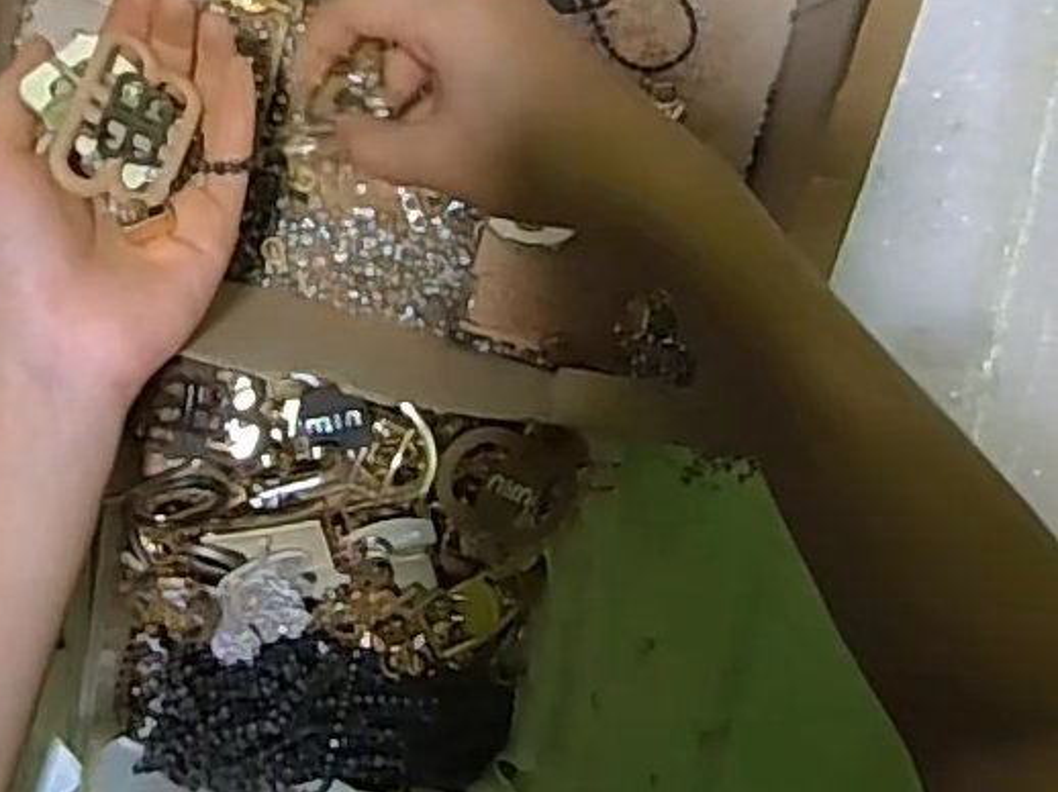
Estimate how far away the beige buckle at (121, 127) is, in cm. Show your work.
Endpoints: (124, 38), (124, 221)
Actual size ≈ 5.9 cm
Size in pixels = 221 - 38 = 183 px
Focal length ≈ 1140 px
Distance = focal length × actual size / size in pixels = 1140 × 5.9 / 183 = 36.8 cm
